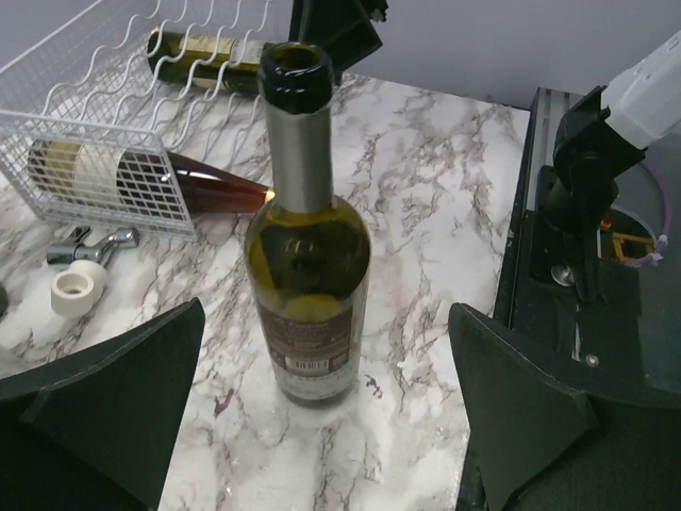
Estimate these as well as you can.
Q1. Are my fingertips within 4 cm of the wine bottle at 309,245?
A1. nope

Q2. The black cap at 296,71 right of the gripper?
A2. nope

Q3. What forward advance puts the fingertips level with the black cap at 296,71? Roughly is fine.
A3. 7 cm

